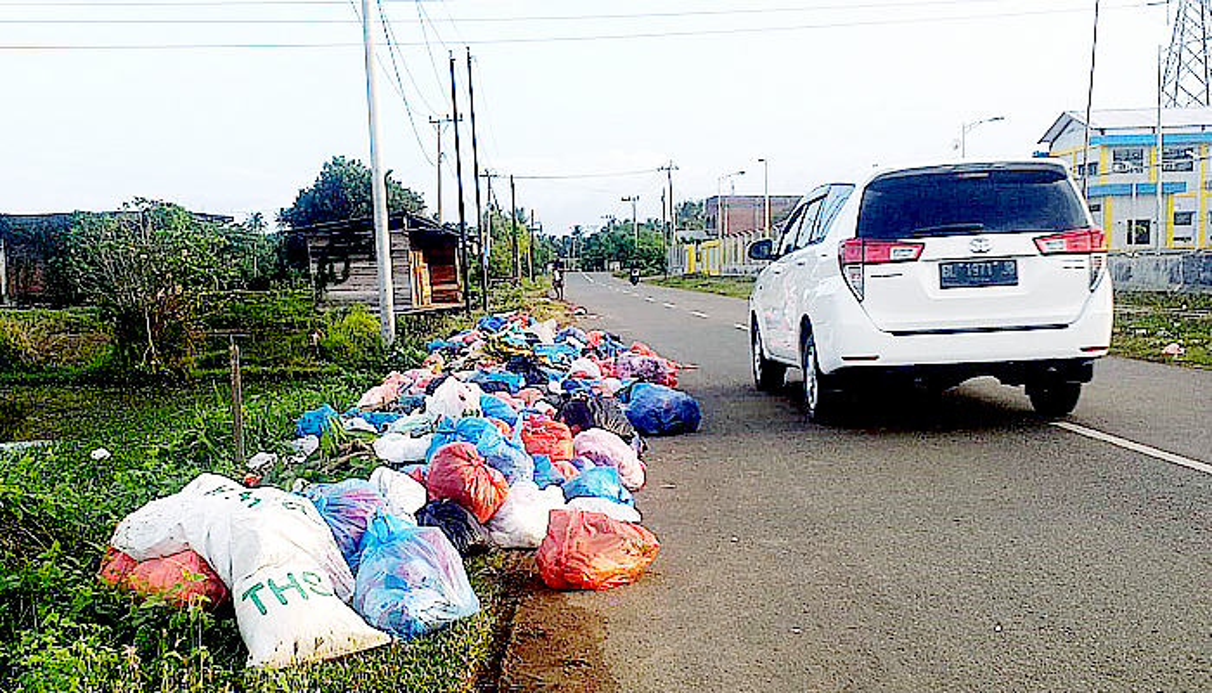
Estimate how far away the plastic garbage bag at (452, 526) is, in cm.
587.1
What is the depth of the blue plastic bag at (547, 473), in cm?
695.7
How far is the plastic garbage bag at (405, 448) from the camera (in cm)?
725.4
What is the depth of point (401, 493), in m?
5.871
